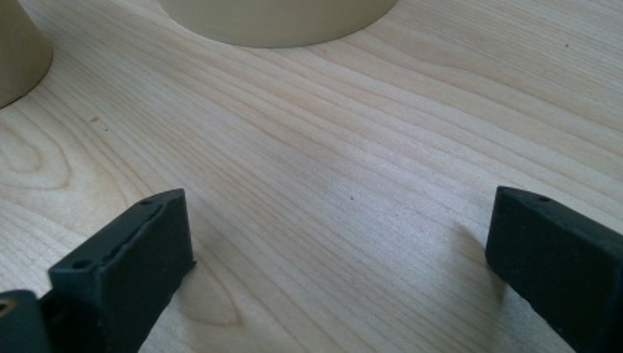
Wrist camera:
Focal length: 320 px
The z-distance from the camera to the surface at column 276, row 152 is 0.115 meters.
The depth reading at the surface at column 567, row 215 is 0.066 meters.
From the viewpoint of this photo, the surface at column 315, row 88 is 0.129 meters away.
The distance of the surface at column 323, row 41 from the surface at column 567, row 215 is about 0.111 meters.
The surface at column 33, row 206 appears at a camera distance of 0.105 meters.
